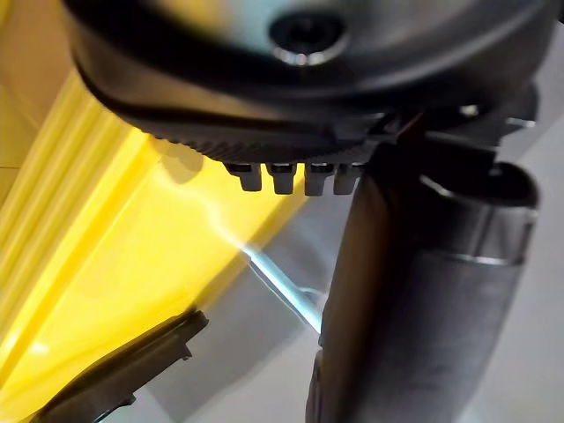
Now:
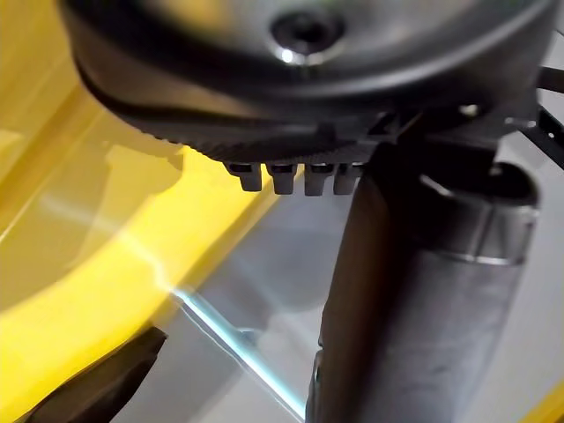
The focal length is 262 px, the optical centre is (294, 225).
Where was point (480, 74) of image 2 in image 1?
on the gripper
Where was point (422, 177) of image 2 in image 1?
on the gripper
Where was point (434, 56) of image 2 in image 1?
on the gripper
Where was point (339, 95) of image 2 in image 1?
on the gripper
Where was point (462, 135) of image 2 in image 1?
on the gripper
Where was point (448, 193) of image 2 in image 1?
on the gripper
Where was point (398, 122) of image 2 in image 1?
on the gripper
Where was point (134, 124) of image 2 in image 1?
on the gripper
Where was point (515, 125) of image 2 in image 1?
on the gripper
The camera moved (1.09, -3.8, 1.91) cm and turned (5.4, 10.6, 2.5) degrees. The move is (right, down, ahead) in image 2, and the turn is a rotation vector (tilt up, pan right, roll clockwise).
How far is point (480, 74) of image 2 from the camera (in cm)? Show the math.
In image 1: it moves with the camera, so can't triangulate
Estimated depth ~ 4.3 cm
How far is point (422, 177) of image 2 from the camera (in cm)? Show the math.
In image 1: it moves with the camera, so can't triangulate
Estimated depth ~ 4.7 cm
